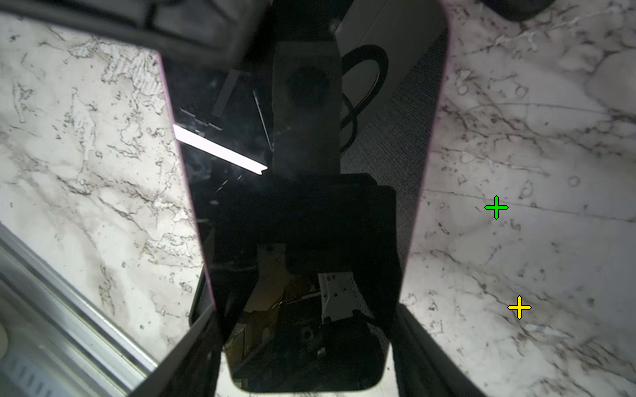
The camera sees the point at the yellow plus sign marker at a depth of thirteen centimetres.
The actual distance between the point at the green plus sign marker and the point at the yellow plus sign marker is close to six centimetres.
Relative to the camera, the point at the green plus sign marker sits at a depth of thirteen centimetres.
